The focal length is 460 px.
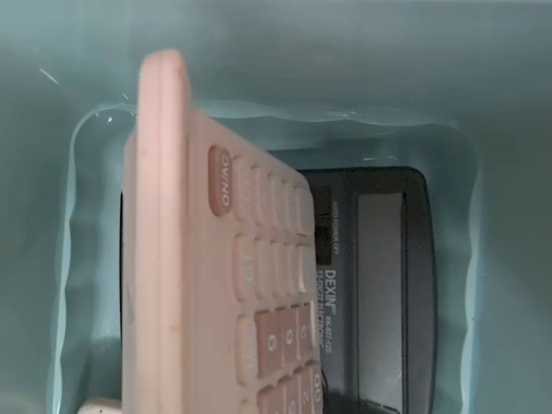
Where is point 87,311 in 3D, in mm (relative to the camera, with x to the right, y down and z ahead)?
(-97, 50, 219)

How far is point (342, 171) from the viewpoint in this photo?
0.733 ft

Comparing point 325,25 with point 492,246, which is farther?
point 492,246

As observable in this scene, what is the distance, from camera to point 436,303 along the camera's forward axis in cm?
22.1

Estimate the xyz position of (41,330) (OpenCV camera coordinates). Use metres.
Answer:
(-0.101, 0.050, 0.180)

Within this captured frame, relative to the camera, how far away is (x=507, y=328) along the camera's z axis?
212 millimetres

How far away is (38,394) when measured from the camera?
18.2 cm

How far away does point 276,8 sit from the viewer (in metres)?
0.117

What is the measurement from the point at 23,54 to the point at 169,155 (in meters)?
0.086

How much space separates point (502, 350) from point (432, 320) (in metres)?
0.027

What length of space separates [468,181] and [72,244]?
182 mm

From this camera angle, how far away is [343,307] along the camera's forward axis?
22.0cm

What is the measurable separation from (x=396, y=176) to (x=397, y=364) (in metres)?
0.078

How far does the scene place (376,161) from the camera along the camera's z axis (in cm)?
23.2

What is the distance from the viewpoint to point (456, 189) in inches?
9.01

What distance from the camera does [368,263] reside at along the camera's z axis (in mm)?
220

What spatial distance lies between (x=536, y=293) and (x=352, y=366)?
75mm

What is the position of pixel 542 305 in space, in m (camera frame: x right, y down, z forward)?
(0.093, 0.033, 0.196)

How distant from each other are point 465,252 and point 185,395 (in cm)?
18.1
